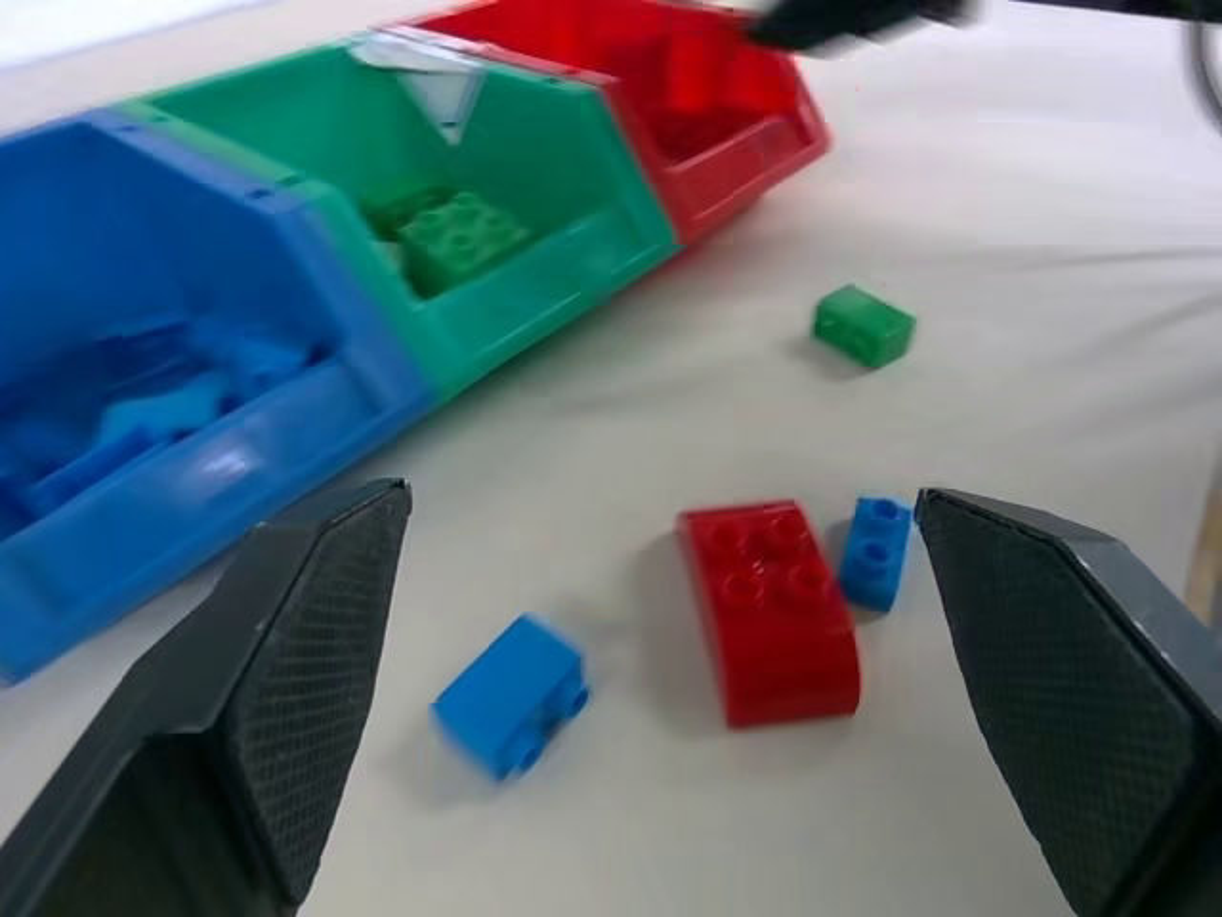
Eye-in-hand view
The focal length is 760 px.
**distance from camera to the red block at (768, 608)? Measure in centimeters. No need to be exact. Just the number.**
18

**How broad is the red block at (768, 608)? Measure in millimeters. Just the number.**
33

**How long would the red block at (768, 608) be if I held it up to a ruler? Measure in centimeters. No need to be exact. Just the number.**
6

